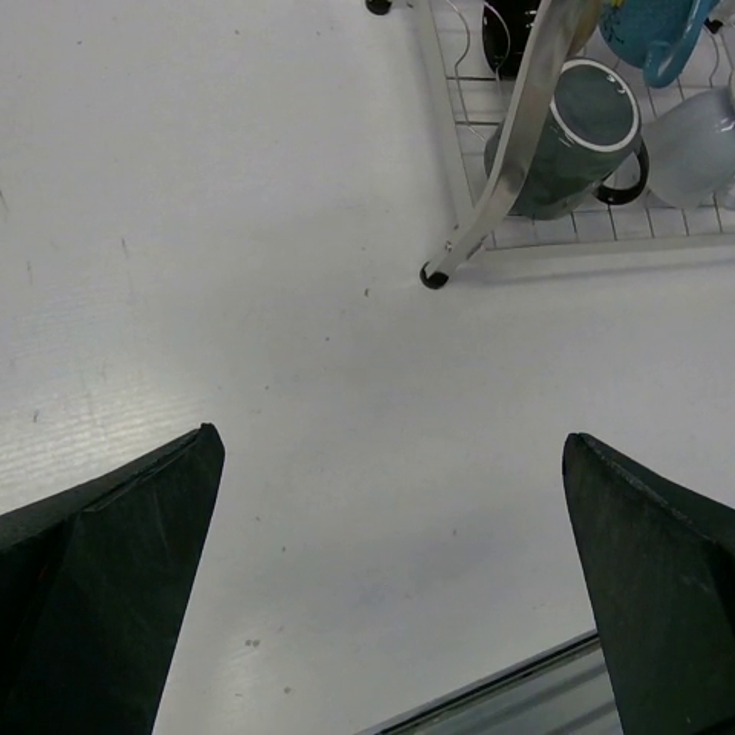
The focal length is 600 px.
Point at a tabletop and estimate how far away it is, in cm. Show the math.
Position in the image: (233, 230)
Edge pixels: (416, 46), (416, 705)
Apparent size = 705 - 46 = 659 px
Physical size: about 55.0 cm
Distance from the camera = focal length * physical size / apparent size = 600 * 55.0 / 659 = 50.1 cm
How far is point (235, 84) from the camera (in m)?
0.49
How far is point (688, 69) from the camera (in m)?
0.63
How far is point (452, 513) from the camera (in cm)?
46.9
